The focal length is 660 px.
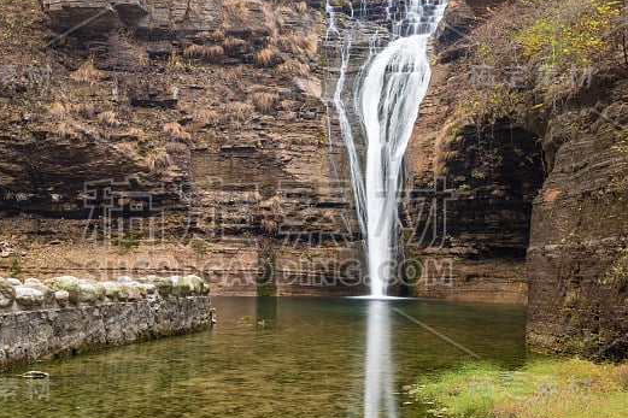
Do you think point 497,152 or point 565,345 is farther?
point 497,152

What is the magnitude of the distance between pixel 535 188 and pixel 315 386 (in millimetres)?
18944

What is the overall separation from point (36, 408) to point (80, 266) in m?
19.6

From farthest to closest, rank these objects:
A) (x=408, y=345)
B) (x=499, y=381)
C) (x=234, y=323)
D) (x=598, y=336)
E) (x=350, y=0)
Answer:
(x=350, y=0), (x=234, y=323), (x=408, y=345), (x=598, y=336), (x=499, y=381)

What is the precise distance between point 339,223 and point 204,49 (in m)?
10.7

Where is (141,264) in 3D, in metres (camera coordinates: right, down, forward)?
(-6.56, 2.11, 24.74)

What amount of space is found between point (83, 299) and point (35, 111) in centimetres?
1890

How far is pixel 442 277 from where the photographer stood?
25505 mm

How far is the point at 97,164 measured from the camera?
1025 inches

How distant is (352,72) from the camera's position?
101 feet

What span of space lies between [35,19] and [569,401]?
29178 mm

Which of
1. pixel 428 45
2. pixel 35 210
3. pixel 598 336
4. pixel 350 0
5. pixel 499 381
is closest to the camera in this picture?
pixel 499 381

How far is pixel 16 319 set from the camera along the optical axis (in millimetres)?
7913

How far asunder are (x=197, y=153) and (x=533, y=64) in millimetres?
17015

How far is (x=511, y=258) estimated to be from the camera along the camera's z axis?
25893 millimetres

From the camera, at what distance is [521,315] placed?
59.4 feet

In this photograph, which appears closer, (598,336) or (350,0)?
(598,336)

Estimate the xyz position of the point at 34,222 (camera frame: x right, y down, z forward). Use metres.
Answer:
(-11.22, 0.53, 25.83)

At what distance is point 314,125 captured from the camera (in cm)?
2843

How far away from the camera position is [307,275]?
2559cm

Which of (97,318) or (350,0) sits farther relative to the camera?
(350,0)

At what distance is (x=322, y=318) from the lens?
16.1 meters

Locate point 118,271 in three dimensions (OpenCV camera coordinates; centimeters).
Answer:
(-737, 236, 2448)
